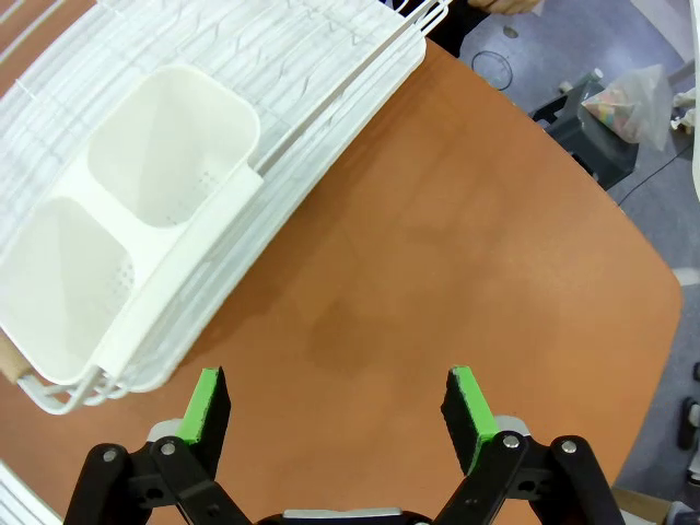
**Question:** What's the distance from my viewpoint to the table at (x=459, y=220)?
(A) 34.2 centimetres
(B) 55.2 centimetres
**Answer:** A

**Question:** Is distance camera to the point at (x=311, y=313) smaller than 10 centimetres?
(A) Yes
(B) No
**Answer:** B

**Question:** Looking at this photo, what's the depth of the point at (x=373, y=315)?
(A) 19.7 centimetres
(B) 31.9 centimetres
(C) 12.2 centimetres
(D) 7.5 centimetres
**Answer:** B

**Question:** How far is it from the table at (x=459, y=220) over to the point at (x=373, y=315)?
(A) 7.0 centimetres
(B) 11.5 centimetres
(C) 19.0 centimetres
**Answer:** B

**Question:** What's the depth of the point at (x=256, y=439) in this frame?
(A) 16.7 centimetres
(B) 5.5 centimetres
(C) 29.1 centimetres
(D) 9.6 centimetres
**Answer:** C

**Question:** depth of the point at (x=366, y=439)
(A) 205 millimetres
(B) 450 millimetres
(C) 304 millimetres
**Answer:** C

